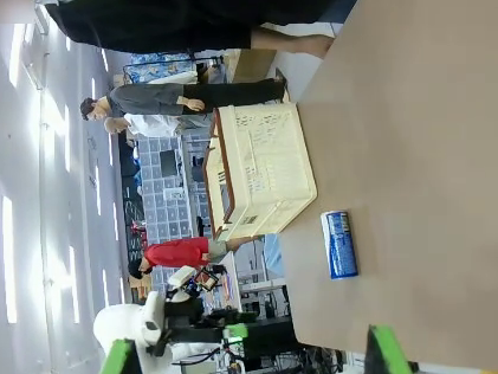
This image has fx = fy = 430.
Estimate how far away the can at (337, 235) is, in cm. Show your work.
Actual span ≈ 13.0 cm
Edges: (333, 211), (345, 277)
Apparent span = √((345 - 333)² + (277 - 211)²) = 67 px
Depth = focal length × actual span / apparent span = 430 × 13.0 / 67 = 83.4 cm
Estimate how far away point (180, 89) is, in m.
3.184
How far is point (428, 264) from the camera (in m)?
0.536
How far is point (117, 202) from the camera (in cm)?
593.6
